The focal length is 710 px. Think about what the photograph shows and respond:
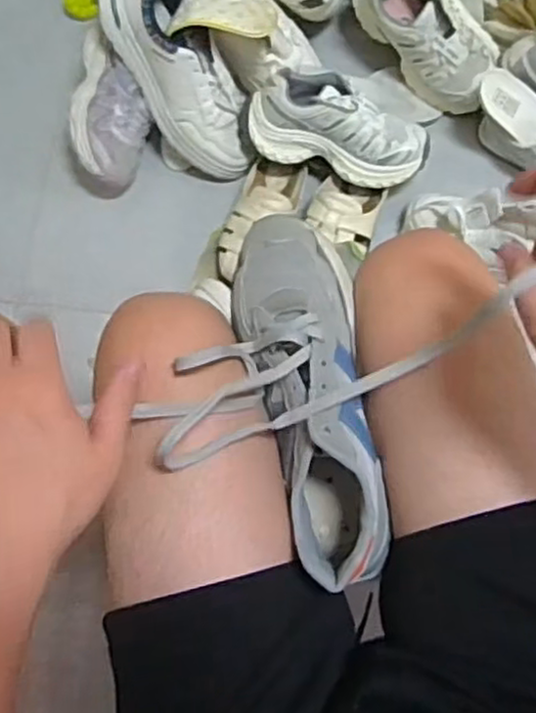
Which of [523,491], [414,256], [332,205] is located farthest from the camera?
[332,205]

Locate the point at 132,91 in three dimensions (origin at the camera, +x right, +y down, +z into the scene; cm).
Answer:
(-19.5, -38.6, 104.5)

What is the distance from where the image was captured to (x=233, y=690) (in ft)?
1.580

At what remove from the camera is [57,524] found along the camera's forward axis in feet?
1.175

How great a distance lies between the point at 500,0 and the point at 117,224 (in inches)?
26.90

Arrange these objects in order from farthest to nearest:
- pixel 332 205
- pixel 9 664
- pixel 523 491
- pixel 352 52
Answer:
pixel 352 52
pixel 332 205
pixel 523 491
pixel 9 664

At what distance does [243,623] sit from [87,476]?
0.189 metres

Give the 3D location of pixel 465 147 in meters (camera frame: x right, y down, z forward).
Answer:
(0.301, -0.318, 1.066)

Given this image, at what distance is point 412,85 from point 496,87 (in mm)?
142

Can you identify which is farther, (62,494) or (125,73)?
(125,73)

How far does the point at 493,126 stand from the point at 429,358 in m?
0.704

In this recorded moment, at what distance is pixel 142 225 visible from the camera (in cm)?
112.3

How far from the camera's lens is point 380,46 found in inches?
43.42

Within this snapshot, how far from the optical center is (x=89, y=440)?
1.267 feet

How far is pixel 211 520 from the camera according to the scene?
48.4 cm

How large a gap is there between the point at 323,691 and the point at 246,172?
2.516ft

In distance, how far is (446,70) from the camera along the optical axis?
1.033 metres

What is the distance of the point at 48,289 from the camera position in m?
1.100

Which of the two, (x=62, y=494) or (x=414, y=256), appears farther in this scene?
(x=414, y=256)

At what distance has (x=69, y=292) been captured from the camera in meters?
1.107

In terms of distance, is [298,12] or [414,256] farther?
[298,12]

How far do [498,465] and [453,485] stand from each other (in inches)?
1.32

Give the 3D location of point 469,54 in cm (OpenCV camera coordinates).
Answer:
(29.2, -43.9, 101.5)
